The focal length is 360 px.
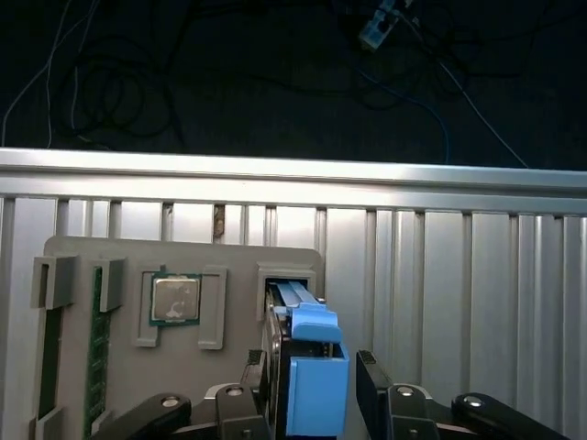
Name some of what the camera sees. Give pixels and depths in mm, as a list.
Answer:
- upright disk [315,329]: 132 mm

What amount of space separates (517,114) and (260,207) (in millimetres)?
1207

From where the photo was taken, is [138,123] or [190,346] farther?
[138,123]

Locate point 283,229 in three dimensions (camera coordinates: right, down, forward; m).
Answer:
(-0.008, 0.004, 0.282)

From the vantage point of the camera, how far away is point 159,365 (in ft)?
0.872

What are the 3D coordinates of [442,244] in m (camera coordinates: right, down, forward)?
(0.119, 0.015, 0.290)

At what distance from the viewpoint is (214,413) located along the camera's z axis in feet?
0.342

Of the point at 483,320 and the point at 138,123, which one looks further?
the point at 138,123

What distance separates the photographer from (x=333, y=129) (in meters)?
1.131

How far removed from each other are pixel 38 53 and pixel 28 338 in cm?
118.4

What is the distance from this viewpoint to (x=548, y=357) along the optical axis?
0.953ft

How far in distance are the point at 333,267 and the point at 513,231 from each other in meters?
0.152

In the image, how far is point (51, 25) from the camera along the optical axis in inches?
43.48

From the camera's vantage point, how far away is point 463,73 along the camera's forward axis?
1153mm

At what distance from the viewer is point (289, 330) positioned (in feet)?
0.461

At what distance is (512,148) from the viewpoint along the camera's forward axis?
3.809ft

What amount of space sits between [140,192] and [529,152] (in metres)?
1.267

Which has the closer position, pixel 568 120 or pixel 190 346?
pixel 190 346
